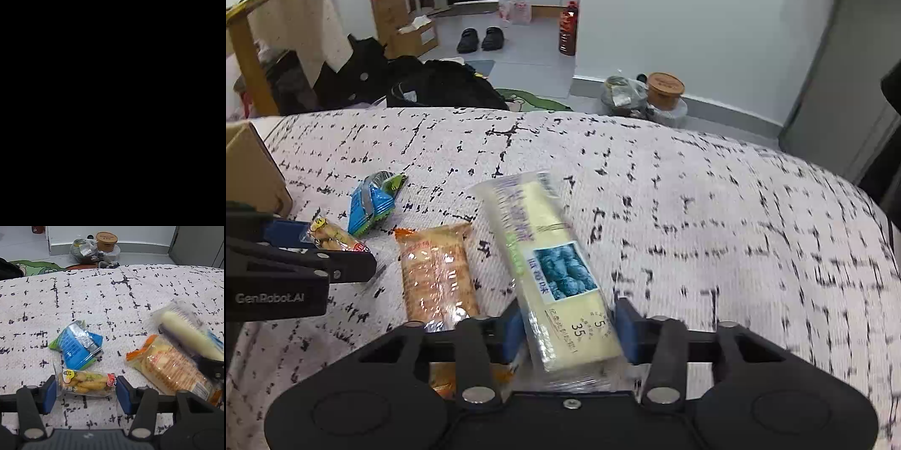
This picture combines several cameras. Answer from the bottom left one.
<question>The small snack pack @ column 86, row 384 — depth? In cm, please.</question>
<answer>Its depth is about 14.0 cm.</answer>
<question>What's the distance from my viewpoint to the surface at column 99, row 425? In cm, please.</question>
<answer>About 15.2 cm from the camera.</answer>
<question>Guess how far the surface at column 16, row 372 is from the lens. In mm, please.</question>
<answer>Maybe 167 mm.</answer>
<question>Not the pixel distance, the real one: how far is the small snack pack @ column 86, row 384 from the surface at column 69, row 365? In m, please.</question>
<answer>Roughly 0.038 m in a straight line.</answer>
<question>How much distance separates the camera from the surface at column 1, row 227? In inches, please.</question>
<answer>The surface at column 1, row 227 sits about 53.0 in away.</answer>
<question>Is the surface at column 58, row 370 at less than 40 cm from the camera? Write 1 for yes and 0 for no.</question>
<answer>1</answer>
